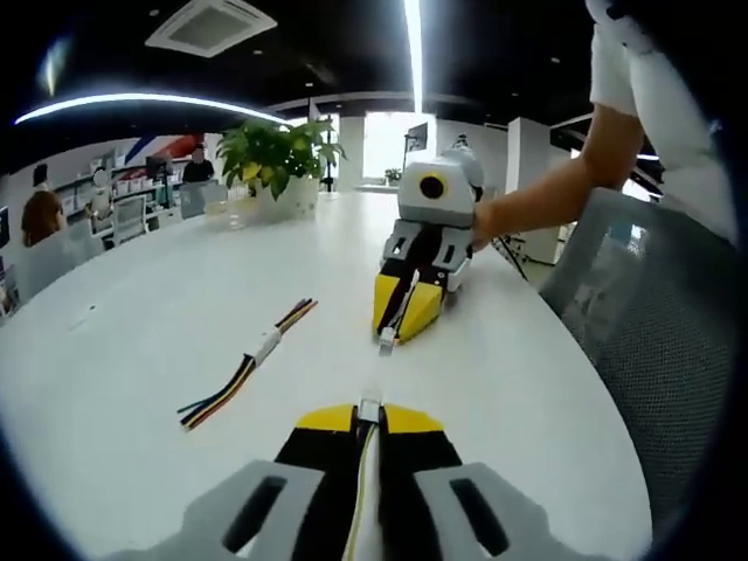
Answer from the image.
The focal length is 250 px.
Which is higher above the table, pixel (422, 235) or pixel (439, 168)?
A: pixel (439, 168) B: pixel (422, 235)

A

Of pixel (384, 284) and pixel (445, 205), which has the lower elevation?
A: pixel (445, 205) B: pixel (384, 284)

B

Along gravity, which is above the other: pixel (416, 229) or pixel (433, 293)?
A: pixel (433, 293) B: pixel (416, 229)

B

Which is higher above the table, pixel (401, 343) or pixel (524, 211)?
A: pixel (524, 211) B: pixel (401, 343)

A

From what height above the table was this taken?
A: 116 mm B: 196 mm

A

